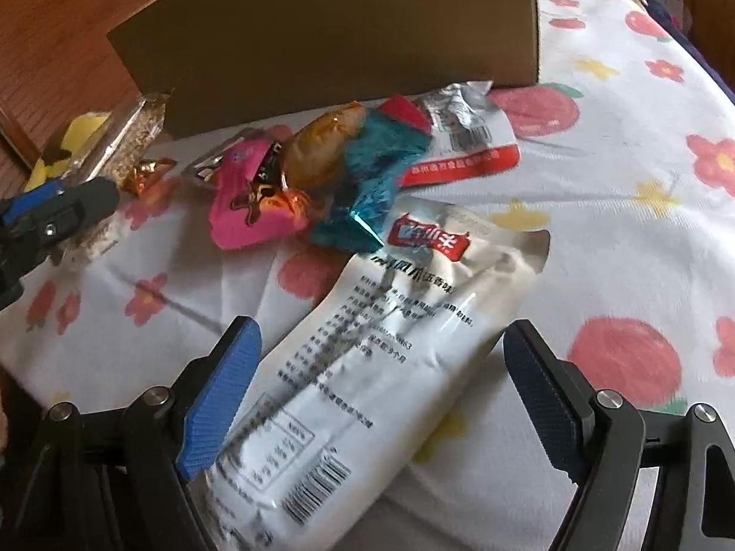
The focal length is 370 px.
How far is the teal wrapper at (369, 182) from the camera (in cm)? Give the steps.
Actual span ≈ 6.6 cm
Endpoints: (338, 248), (398, 121)
Apparent span = sqrt((398 - 338)^2 + (248 - 121)^2) = 140 px
Depth = focal length * actual span / apparent span = 370 * 6.6 / 140 = 17.4 cm
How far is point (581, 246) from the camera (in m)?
0.138
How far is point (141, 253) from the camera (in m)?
0.203
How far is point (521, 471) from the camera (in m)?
0.091
